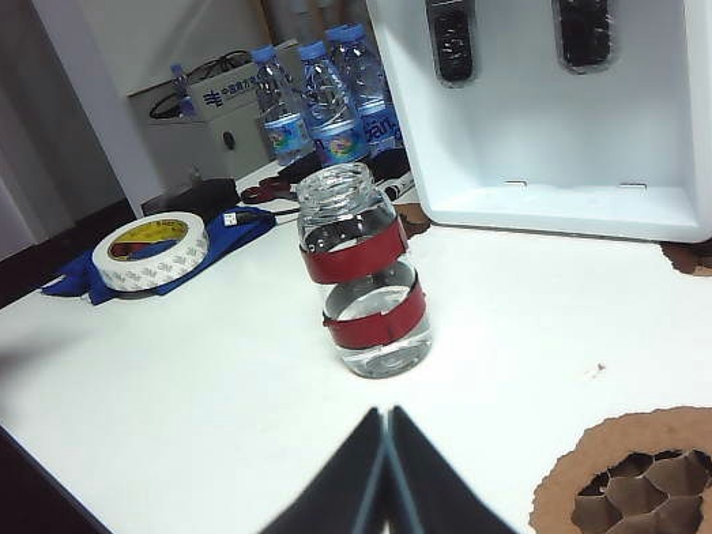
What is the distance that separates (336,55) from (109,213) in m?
3.831

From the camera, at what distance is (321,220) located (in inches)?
14.33

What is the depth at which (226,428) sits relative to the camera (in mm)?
413

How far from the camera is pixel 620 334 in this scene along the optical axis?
367 mm

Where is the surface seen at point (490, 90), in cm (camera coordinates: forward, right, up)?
(50.2, 11.0, 14.4)

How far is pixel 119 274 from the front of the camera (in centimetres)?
64.3

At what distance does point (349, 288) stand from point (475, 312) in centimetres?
10.9

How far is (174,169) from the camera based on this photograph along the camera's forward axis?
236.1 cm

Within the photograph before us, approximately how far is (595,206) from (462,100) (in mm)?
145

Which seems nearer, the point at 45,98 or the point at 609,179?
the point at 609,179

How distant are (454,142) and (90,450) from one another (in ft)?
1.242

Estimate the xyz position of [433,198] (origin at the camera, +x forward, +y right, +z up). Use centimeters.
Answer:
(56.8, 7.2, 6.3)

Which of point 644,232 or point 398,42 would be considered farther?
point 398,42

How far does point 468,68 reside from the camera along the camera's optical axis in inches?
18.45

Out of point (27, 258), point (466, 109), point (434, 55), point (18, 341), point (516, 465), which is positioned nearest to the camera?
point (516, 465)

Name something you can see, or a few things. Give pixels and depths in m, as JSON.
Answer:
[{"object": "bottle", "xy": [364, 292], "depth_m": 0.375}, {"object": "baffle", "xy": [452, 32], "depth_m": 0.462}]

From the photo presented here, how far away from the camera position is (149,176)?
2.535 meters

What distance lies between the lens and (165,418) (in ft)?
1.461
